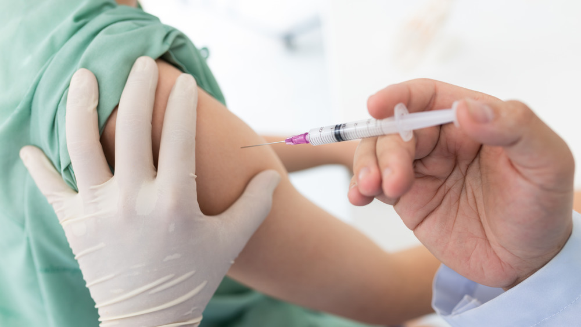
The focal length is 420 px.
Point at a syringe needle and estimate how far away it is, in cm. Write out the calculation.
Location: (262, 144)
Edge pixels: (240, 147), (284, 141)
Span in pixels = sqrt((284 - 240)^2 + (147 - 141)^2) = 44 px
True span ≈ 3.1 cm
Distance = focal length * true span / span in pixels = 420 * 3.1 / 44 = 29.6 cm
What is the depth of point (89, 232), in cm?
25.0
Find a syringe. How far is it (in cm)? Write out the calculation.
Location: (372, 128)
Edge pixels: (241, 147), (454, 114)
Span in pixels = sqrt((454 - 241)^2 + (147 - 114)^2) = 216 px
True span ≈ 10.9 cm
Distance = focal length * true span / span in pixels = 420 * 10.9 / 216 = 21.2 cm
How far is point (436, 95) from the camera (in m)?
0.23
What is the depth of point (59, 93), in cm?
25.9
